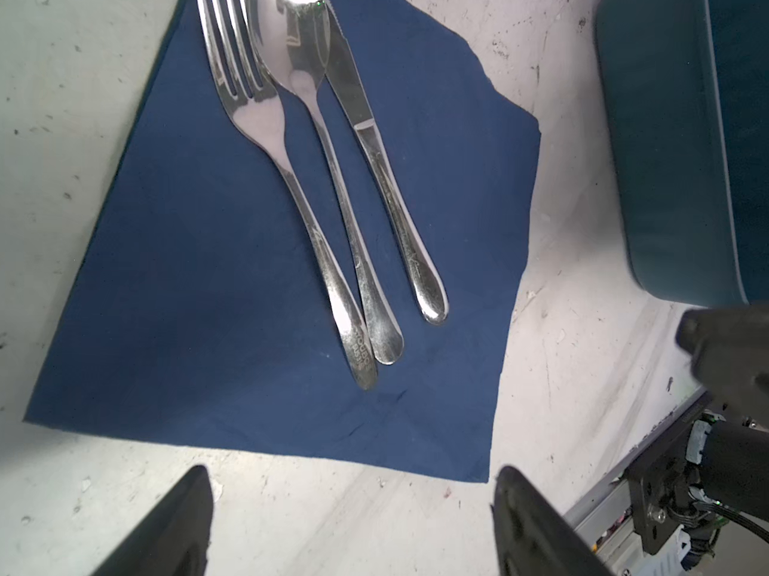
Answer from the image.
### To get closer to the fork @ [250, 98], which way should the gripper slide sideways in the camera's view, left or right? Return JSON.
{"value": "left"}

### Would the fork @ [250, 98] appear on the right or left if this photo were shown unmirrored? Return JSON.
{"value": "left"}

